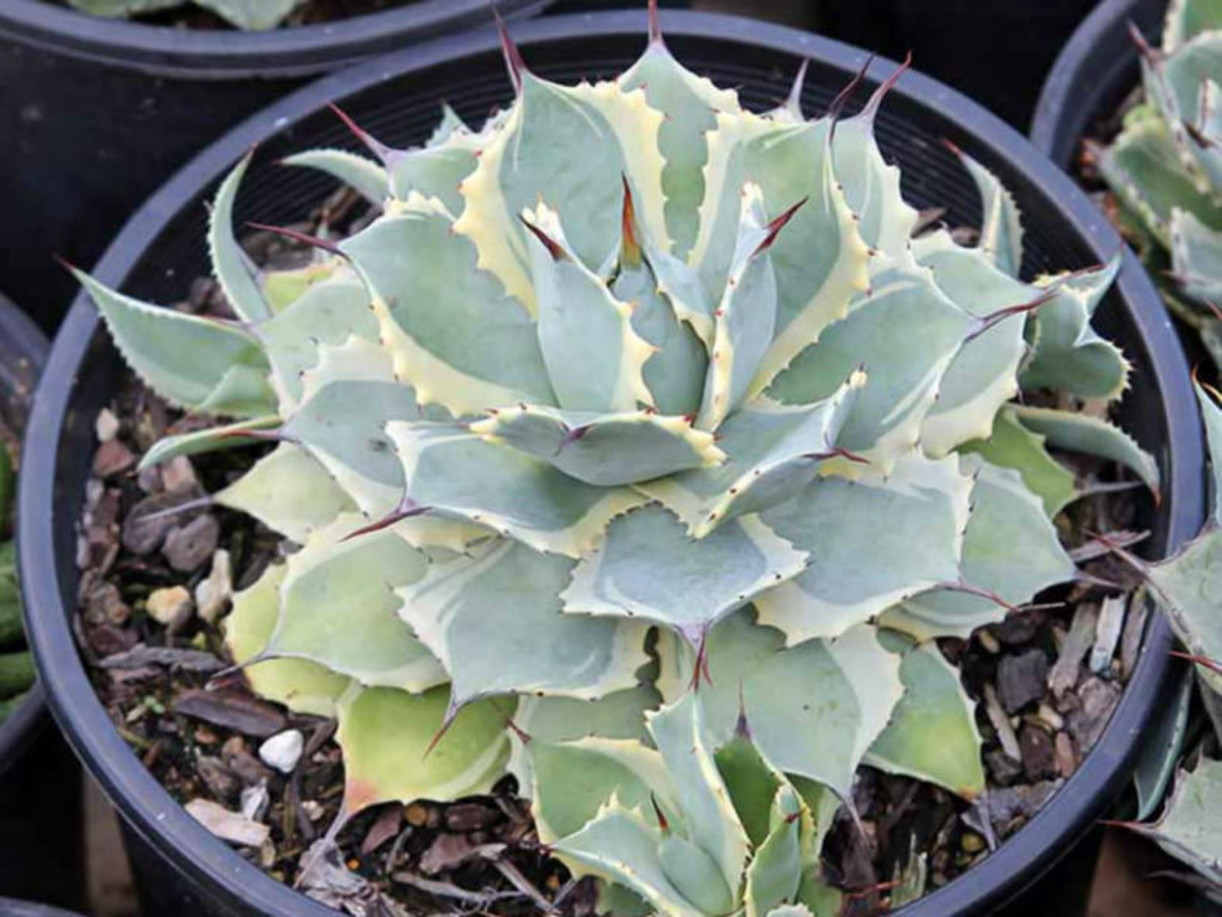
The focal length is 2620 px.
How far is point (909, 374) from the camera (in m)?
0.566
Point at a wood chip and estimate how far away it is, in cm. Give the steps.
Location: (1073, 650)
Edge pixels: (1056, 695), (1092, 605)
Apparent span = sqrt((1092 - 1056)^2 + (695 - 605)^2) = 97 px
Actual span ≈ 2.3 cm
Depth = focal length * actual span / apparent span = 2620 * 2.3 / 97 = 62.1 cm
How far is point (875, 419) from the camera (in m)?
0.565
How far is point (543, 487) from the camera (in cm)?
56.1
